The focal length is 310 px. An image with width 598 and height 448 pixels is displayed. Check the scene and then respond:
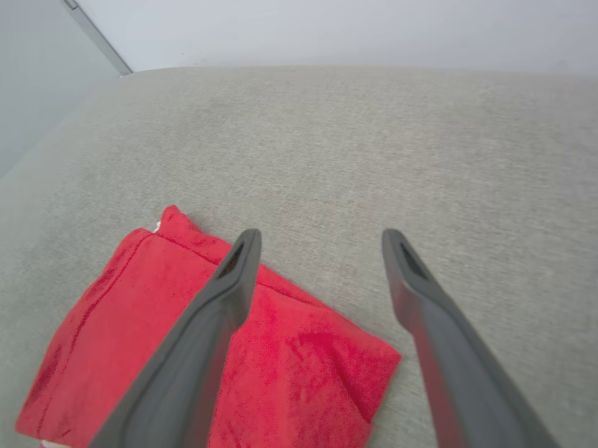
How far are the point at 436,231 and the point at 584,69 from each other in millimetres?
403

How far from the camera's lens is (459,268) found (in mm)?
182

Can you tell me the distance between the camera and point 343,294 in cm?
19.5

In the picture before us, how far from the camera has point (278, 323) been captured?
0.578 feet

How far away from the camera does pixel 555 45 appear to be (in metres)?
0.368

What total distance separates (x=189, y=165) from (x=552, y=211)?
31.8cm

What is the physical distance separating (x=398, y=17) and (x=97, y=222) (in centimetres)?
48.8

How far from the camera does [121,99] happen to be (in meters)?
0.511

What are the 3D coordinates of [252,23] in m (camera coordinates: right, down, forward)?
(-0.089, -0.385, 0.575)

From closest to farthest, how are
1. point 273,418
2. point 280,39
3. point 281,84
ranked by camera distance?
point 273,418 → point 281,84 → point 280,39

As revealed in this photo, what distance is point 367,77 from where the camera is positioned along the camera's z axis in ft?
1.135

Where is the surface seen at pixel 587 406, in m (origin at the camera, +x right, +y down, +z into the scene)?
(0.136, 0.087, 0.130)

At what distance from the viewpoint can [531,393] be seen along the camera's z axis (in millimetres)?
139

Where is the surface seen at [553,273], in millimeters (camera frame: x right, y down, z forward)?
(147, 29, 164)

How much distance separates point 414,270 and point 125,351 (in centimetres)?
19.3

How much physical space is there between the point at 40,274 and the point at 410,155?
1.211 ft

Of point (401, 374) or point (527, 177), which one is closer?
point (401, 374)

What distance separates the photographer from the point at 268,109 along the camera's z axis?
1.145ft

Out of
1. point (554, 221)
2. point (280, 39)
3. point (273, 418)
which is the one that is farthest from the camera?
point (280, 39)

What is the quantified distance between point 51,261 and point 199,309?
1.078 feet

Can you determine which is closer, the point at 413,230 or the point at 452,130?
the point at 413,230

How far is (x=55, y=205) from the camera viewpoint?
1.203 ft

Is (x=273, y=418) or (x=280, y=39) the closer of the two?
(x=273, y=418)
